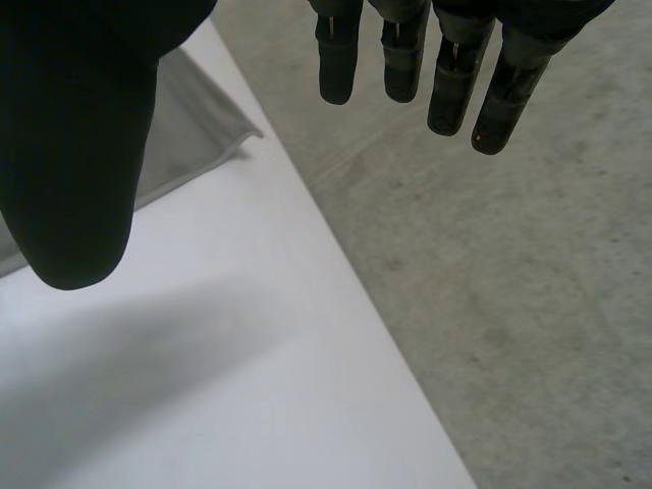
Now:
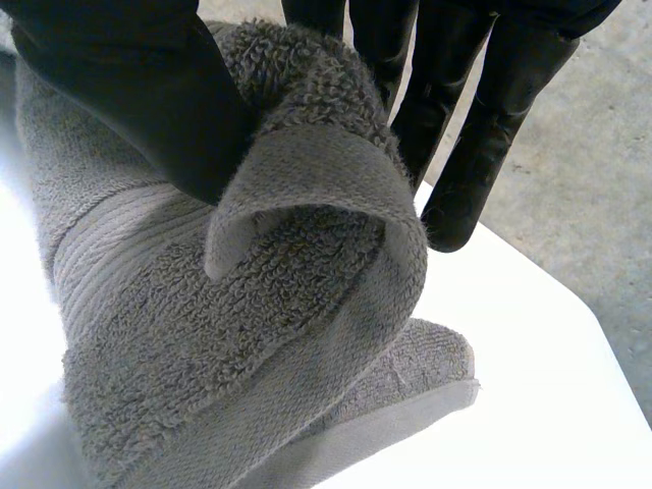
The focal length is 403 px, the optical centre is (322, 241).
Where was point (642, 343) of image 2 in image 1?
out of view
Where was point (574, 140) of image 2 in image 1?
[533, 361]
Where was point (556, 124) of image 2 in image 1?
[522, 340]
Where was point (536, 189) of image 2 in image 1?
[483, 388]
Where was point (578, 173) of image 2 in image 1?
[526, 392]
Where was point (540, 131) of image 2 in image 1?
[506, 339]
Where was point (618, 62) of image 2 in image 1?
[595, 314]
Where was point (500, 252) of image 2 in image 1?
[425, 436]
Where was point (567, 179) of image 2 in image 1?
[515, 393]
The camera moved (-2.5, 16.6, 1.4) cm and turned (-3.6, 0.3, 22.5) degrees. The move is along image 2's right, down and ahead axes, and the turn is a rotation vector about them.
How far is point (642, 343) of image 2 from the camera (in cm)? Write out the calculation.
Match in image 1: out of view, so can't triangulate
Depth ≈ 66.0 cm
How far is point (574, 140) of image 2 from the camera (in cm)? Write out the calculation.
Match in image 1: (533, 361)
Lens distortion: small
With the camera's turn undone = (533, 361) rotated by (3.6, -0.3, -22.5) degrees = (553, 247)
Shift in y = 247 − 140 = 107 px
Pixels from centre = 247 − 241 = 6 px
Depth = (focal length × move down − pixels from centre × move ahead) / shift = (403 × 16.6 − 6 × 1.4) / 107 = (6689.8 − 8.4) / 107 = 6681.4 / 107 = 62.4 cm
